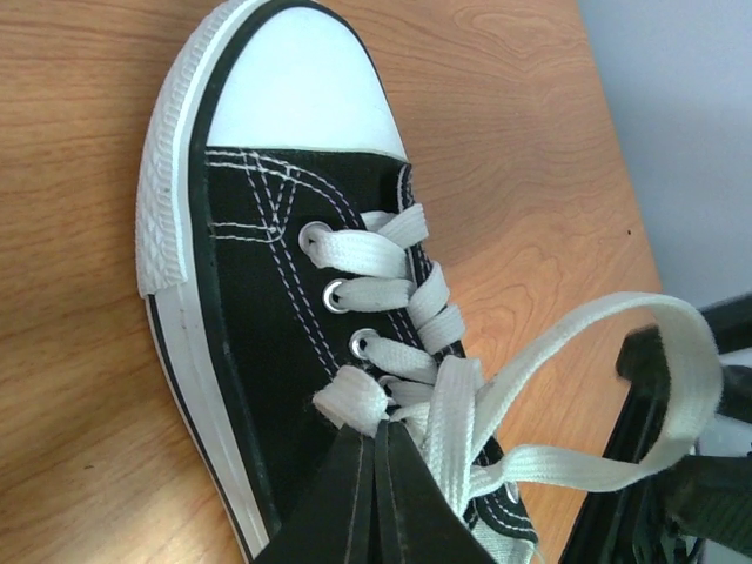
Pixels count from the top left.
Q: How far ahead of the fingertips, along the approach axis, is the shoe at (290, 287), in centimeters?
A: About 3.7 cm
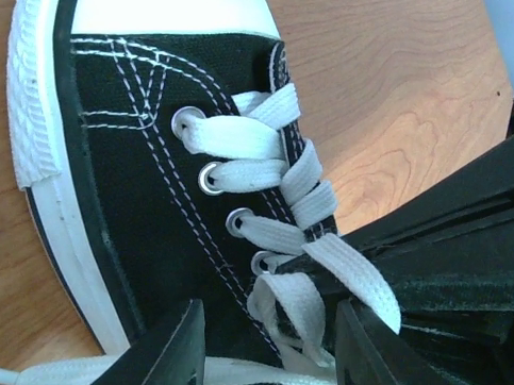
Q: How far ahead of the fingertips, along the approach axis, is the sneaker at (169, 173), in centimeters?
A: About 2.8 cm
